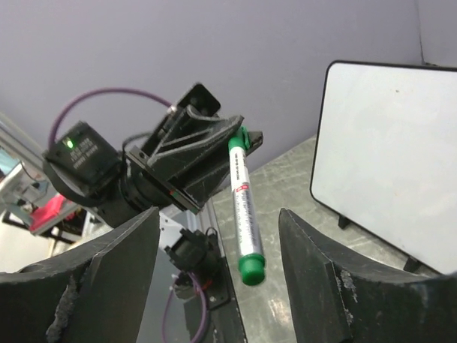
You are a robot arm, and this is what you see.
What's the left-right separation from the fingertips to the whiteboard near <387, 172>?
(A) right 0.274 m (B) left 0.274 m
Answer: A
How far are the gripper fingertips from the green marker cap near <252, 263>?
(A) 0.107 m (B) 0.163 m (C) 0.046 m (D) 0.070 m
Answer: C
Estimate the camera's range to the whiteboard near <387, 172>.
(A) 0.255 m (B) 0.501 m
Answer: B
